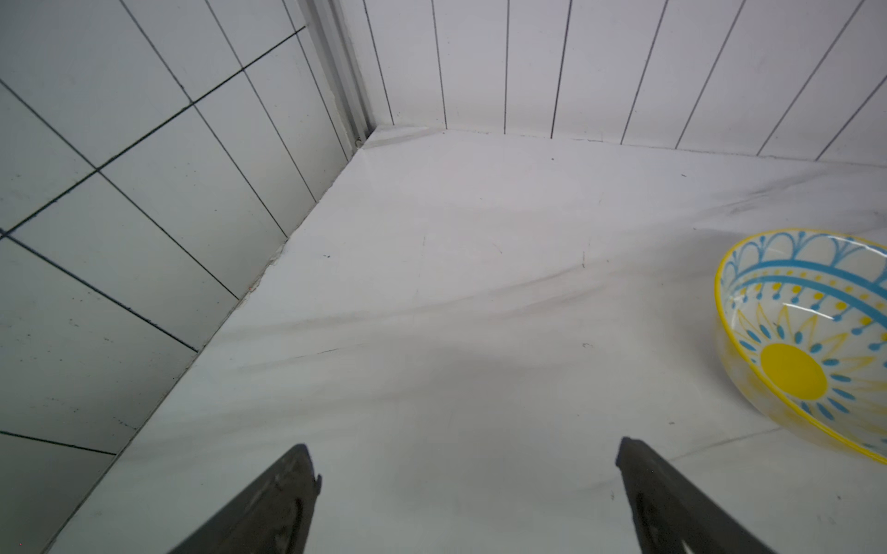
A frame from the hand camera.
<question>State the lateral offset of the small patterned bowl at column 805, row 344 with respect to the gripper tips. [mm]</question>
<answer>About 204mm to the right.</answer>
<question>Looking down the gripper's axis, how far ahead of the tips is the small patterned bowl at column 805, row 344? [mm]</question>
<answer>That'd be 82mm.</answer>
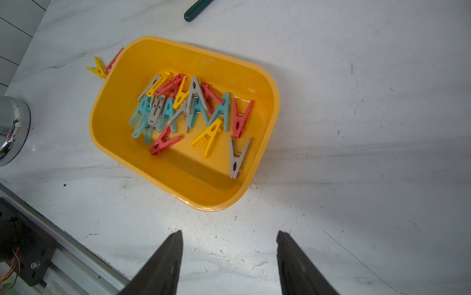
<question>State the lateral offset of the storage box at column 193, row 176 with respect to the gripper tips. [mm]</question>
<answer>About 57mm to the left.</answer>
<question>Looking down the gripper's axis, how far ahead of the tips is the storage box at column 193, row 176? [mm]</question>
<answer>That'd be 142mm.</answer>
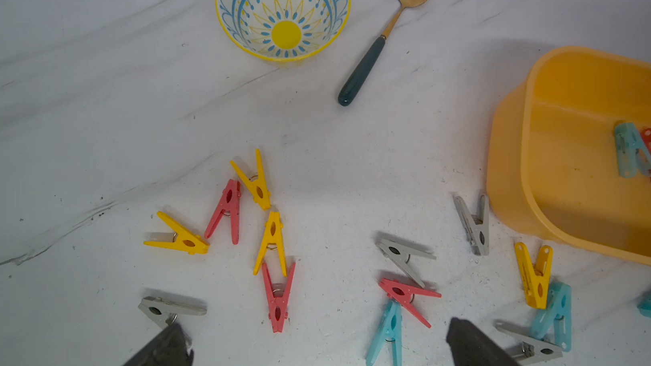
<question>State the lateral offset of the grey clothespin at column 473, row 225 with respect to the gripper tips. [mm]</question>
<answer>About 156mm to the right.</answer>
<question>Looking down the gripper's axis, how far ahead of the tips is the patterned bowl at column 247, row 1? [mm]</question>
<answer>That'd be 251mm.</answer>
